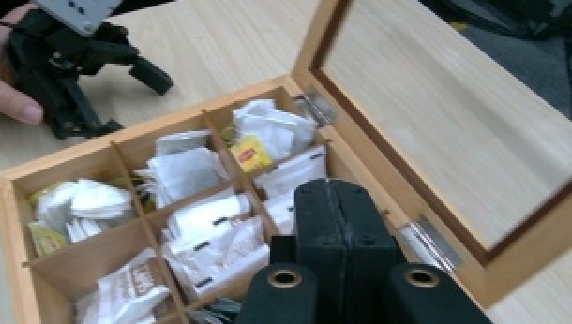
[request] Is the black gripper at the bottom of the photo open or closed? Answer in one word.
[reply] Closed
[request] Work out how far the tea bags at (205, 233) is from the camera's viewpoint. A rough figure will do. Tell me briefly.
[reply] Approximately 26 cm.
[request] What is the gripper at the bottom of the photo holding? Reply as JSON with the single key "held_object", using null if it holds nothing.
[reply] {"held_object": null}
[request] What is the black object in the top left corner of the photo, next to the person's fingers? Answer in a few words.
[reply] A black mechanical device, like a gripper
